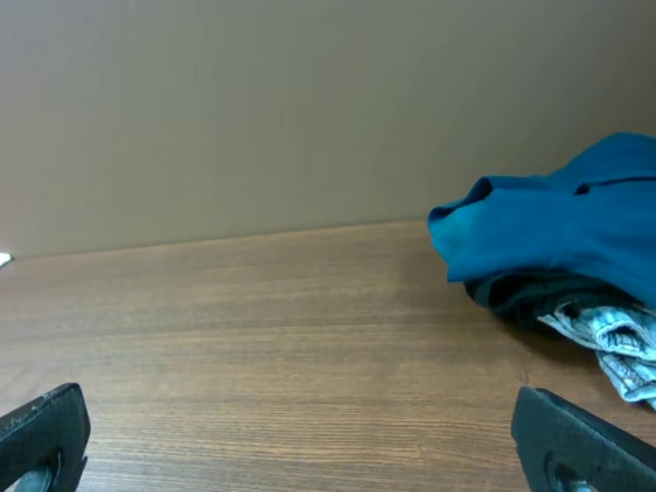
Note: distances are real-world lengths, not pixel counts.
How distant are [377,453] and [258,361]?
0.146 metres

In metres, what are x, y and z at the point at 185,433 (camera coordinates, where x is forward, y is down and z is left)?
(0.339, 0.146, 0.111)

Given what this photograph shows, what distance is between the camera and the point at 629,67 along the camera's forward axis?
0.494 metres

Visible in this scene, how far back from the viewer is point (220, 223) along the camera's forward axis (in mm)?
662

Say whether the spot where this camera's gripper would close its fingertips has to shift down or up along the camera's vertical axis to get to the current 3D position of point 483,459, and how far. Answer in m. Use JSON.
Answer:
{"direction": "down", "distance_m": 0.100}

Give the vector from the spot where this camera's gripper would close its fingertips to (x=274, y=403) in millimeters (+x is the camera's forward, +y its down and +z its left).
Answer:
(258, 91, 39)

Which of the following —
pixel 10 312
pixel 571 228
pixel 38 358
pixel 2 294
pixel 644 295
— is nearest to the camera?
pixel 644 295

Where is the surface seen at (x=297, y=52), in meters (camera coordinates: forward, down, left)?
(0.524, -0.230, 0.037)

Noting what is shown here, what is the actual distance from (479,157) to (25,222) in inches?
27.86

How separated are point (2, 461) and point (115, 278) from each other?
1.983ft

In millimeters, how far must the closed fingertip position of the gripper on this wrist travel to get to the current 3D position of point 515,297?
259

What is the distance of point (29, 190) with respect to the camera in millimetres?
674

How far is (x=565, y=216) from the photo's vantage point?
34.0 centimetres

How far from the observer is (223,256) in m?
0.614

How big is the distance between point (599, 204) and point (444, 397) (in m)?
0.187

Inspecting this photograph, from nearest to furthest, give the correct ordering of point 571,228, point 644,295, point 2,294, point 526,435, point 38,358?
point 526,435 → point 644,295 → point 571,228 → point 38,358 → point 2,294

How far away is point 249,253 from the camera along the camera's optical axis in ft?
2.000

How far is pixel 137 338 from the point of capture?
1.541 feet

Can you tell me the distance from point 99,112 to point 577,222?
0.586m

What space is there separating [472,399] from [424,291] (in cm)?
14.8

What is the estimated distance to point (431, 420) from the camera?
1.037 feet

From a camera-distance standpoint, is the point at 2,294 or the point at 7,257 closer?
the point at 2,294

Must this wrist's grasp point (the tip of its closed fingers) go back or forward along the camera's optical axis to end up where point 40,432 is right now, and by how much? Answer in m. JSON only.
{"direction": "back", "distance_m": 0.020}

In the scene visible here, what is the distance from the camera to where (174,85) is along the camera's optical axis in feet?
1.843

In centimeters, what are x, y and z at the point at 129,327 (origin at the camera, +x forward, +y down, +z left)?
(48.9, 9.2, 22.4)

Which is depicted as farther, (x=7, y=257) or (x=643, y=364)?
(x=7, y=257)

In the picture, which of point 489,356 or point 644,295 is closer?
point 644,295
